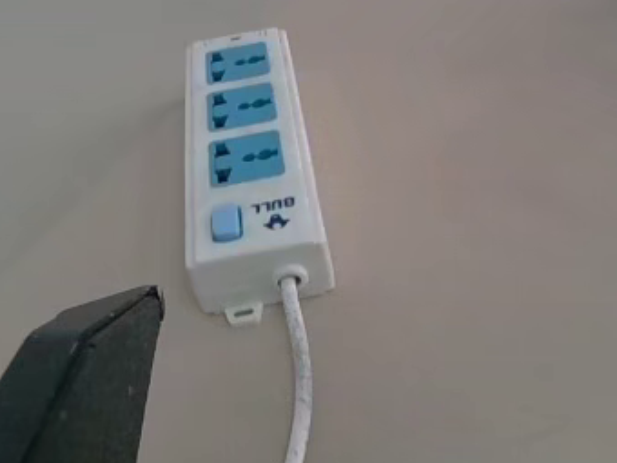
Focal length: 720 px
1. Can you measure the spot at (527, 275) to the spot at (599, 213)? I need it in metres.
0.050
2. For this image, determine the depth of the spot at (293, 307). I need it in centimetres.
29.1
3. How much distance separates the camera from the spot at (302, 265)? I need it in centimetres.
28.7
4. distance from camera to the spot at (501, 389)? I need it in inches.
10.2
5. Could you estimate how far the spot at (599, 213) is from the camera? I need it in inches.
12.4
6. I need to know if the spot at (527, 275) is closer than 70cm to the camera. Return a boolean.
true
